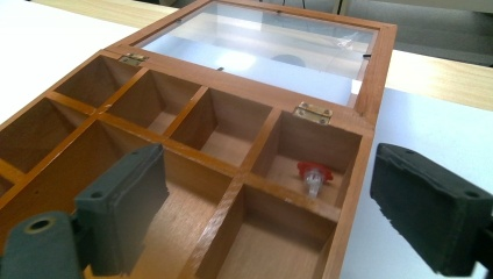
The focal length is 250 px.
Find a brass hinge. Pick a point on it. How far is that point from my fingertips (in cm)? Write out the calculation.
Where the fingertips would meet: at (266, 154), depth ≈ 11.2 cm
Brass hinge: at (308, 112), depth ≈ 18.4 cm
Ahead = object depth - fingertip depth = 18.4 - 11.2 = 7.2 cm
Right of the fingertips ≈ 3.7 cm
Down from the fingertips ≈ -2.6 cm
Total distance = √(ahead² + right² + down²) = √(7.2² + 3.7² + (-2.6)²) = 8.5 cm
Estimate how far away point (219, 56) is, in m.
0.308
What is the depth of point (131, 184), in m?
0.072
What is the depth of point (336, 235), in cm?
13.0
